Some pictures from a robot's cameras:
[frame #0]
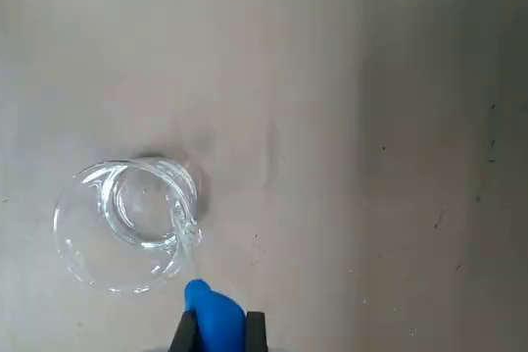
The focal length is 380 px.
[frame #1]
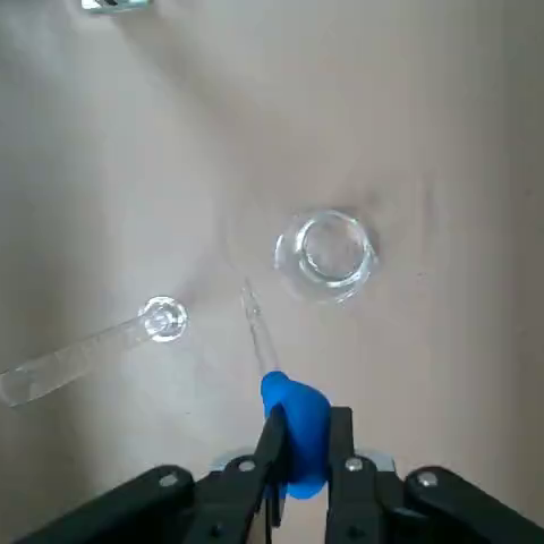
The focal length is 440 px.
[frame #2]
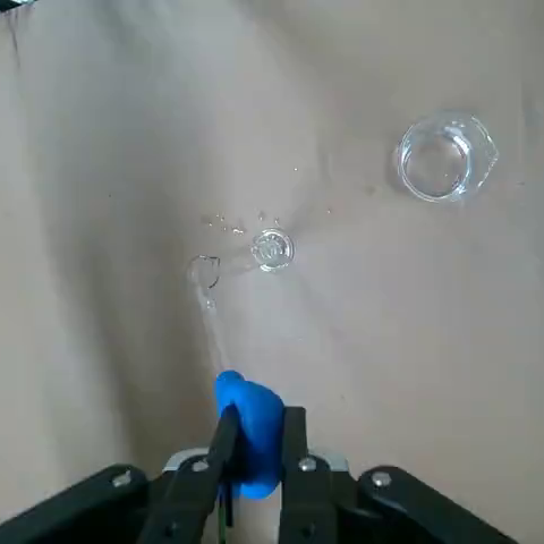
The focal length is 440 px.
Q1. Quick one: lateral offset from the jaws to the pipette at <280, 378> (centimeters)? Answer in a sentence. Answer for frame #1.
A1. I'd say 1.2cm to the left.

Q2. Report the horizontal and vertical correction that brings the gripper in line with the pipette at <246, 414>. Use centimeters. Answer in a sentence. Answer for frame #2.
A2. Translate 0.6cm to the left and 1.1cm up.

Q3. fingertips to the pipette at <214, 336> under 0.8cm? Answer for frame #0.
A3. no

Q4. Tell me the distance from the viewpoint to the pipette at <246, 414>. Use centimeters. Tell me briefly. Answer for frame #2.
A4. 14.1cm or so.

